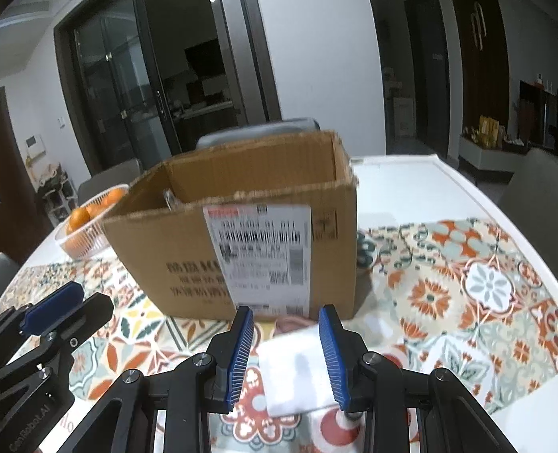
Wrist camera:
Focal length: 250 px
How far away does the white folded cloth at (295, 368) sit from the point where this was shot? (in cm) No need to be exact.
about 18 centimetres
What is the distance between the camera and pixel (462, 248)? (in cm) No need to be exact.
about 27 centimetres
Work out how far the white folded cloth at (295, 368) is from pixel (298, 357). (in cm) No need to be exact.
about 1 centimetre
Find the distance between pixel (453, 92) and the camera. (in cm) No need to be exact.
about 173 centimetres
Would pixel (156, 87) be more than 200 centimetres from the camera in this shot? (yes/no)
no
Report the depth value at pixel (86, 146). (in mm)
about 1413 millimetres
